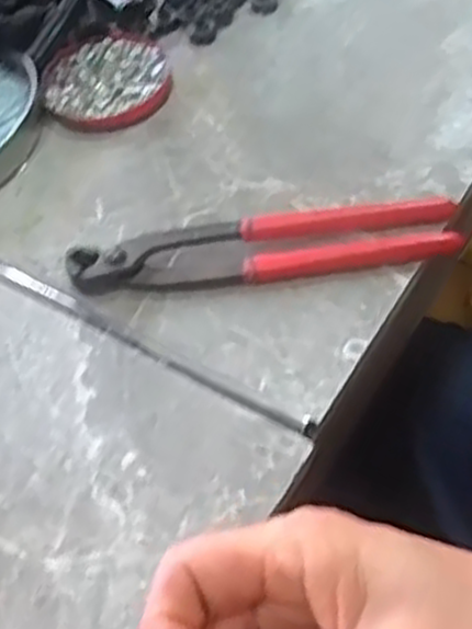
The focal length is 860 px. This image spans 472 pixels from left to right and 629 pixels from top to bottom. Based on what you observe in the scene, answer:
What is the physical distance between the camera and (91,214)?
0.488 m

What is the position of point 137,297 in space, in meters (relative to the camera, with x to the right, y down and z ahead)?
(-0.050, -0.009, 0.446)

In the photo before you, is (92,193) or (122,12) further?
(122,12)

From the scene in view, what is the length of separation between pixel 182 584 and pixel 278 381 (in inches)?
6.37

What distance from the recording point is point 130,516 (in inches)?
15.01

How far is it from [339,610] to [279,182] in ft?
0.933

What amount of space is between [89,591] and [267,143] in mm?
265

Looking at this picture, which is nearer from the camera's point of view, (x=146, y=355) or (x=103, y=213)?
(x=146, y=355)

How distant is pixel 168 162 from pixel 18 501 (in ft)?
0.694

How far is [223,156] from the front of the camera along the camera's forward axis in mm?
500

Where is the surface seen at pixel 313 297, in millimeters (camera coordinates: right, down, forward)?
(39, -9, 434)

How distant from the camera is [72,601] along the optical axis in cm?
36.2

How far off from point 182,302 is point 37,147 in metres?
0.156

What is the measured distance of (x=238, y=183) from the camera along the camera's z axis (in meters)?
0.488

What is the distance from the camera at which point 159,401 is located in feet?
1.355

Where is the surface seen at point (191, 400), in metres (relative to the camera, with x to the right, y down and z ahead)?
(-0.021, 0.040, 0.411)

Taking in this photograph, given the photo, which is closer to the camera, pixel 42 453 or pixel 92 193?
pixel 42 453

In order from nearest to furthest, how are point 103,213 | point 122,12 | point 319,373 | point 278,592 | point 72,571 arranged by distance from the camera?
point 278,592, point 72,571, point 319,373, point 103,213, point 122,12

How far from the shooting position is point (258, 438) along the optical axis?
1.299 ft

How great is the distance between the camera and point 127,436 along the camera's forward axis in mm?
403

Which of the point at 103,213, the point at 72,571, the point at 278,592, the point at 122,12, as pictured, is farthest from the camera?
the point at 122,12

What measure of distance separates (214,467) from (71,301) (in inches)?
4.91

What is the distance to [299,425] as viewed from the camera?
1.298 ft
